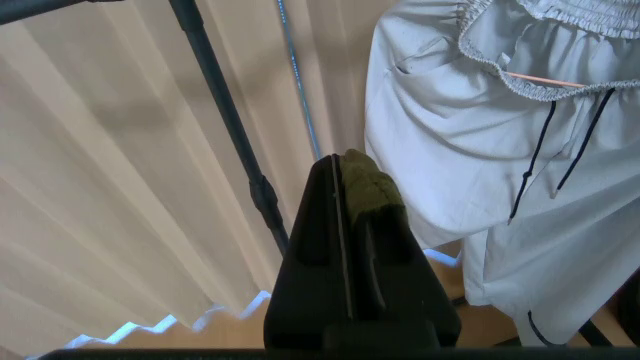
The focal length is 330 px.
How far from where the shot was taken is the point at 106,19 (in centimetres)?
44.5

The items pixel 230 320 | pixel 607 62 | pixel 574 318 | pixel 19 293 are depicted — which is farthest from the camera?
pixel 230 320

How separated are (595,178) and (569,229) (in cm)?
10.6

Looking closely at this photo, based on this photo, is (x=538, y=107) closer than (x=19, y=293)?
Yes

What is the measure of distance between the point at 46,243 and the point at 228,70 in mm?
589

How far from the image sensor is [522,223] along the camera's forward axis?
510 mm

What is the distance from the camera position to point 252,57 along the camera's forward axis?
1.724 ft

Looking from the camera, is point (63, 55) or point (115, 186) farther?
point (115, 186)

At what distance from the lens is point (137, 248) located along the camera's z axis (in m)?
0.809

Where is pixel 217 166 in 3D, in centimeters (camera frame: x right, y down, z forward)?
(-20.2, -2.6, 67.1)

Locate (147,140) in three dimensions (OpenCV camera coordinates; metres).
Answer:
(-0.307, -0.070, 0.593)

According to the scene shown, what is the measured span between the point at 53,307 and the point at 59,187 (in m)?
0.491

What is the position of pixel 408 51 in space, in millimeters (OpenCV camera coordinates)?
(140, -193, 491)

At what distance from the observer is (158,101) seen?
54.1 cm

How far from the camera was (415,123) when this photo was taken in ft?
1.875

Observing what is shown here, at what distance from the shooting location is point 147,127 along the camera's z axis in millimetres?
571

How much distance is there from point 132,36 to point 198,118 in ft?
0.534

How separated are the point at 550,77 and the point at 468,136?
140 millimetres

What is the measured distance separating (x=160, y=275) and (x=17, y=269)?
12.24 inches

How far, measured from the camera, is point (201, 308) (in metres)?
1.087

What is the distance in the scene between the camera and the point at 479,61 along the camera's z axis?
40.1 cm

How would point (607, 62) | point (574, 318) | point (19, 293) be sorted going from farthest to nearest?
point (19, 293), point (574, 318), point (607, 62)

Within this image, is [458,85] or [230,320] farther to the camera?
[230,320]
